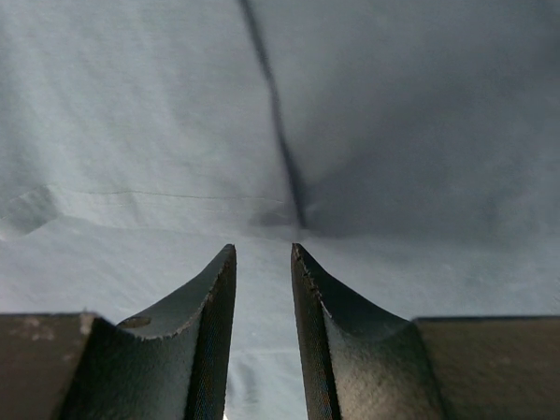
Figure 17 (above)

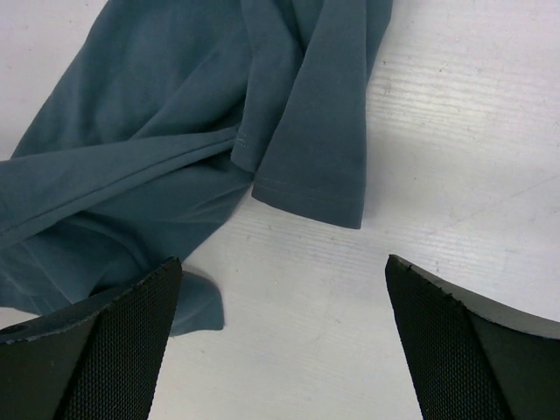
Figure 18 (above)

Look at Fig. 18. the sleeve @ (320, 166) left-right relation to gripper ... right
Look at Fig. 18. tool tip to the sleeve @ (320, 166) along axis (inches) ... 3
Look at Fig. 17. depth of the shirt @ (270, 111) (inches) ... 5
